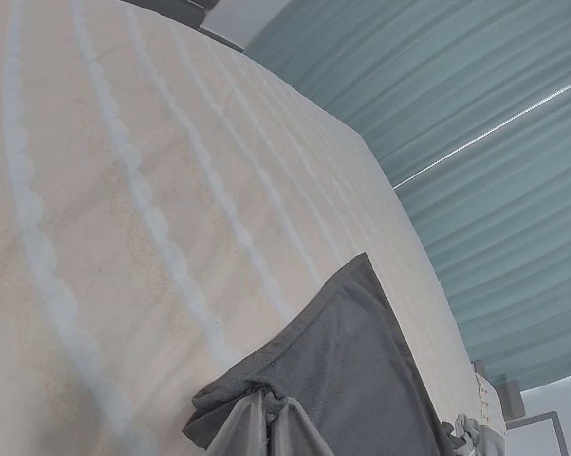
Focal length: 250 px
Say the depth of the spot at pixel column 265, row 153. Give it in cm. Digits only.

33.4

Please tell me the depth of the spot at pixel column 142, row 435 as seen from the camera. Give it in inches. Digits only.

3.4

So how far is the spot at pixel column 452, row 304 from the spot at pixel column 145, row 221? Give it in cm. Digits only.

181.8

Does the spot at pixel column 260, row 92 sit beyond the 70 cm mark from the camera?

No

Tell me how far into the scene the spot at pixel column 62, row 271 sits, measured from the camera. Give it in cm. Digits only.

10.2

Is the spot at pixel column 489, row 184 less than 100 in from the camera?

Yes

